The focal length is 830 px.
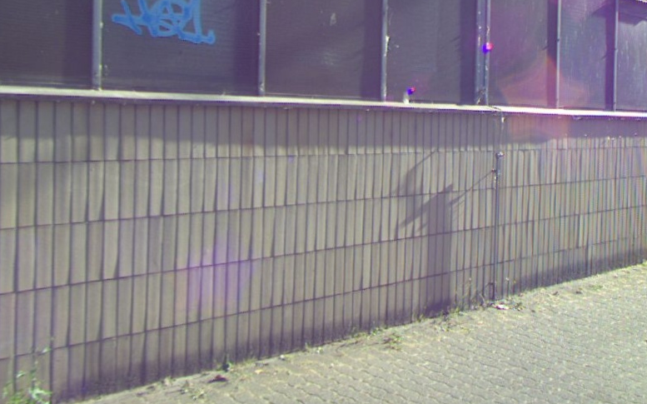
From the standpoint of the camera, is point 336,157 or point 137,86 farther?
point 336,157

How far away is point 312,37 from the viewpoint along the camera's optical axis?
15.1 ft

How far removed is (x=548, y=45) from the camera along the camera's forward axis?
6.42 meters

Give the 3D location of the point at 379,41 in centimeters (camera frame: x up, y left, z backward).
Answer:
(96, -34, -505)

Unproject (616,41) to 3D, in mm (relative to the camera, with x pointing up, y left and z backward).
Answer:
(1344, -2546, -7110)

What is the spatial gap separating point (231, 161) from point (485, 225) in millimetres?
2263

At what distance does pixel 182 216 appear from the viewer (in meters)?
3.98

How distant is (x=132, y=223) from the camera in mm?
3790

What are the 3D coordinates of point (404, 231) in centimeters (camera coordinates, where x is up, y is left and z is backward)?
(-17, -50, -516)

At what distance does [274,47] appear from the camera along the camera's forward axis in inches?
176

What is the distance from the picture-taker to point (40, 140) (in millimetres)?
3454

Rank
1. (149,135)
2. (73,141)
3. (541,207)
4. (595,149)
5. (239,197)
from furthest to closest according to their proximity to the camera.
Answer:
(595,149)
(541,207)
(239,197)
(149,135)
(73,141)

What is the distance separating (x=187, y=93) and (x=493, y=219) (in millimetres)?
2713

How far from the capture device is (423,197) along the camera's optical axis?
527 cm

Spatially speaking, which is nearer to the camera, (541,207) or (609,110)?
(541,207)

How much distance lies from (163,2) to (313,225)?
4.73ft

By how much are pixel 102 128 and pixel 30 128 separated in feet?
1.07

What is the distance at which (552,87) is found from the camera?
6.40 m

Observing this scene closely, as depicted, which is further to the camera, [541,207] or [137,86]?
[541,207]

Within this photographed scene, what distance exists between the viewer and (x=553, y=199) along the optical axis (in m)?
6.36

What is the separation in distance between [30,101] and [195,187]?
915 millimetres

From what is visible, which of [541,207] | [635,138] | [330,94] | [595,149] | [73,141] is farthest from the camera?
[635,138]

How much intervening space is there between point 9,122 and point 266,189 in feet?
4.64
